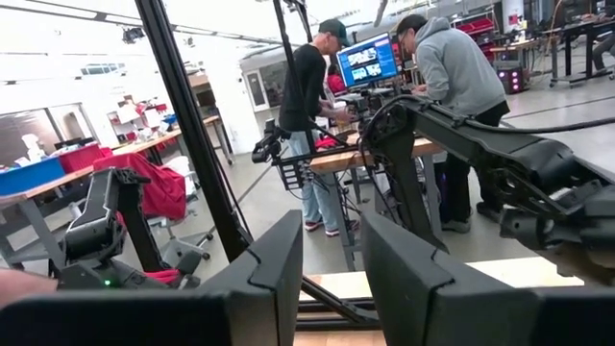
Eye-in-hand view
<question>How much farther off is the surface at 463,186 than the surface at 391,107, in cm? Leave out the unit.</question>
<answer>176.9</answer>
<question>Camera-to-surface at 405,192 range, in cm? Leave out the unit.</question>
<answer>54.8</answer>
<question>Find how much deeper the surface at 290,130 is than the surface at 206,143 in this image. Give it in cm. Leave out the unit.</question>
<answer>145.9</answer>
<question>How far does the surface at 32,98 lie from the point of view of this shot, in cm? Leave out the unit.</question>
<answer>398.2</answer>
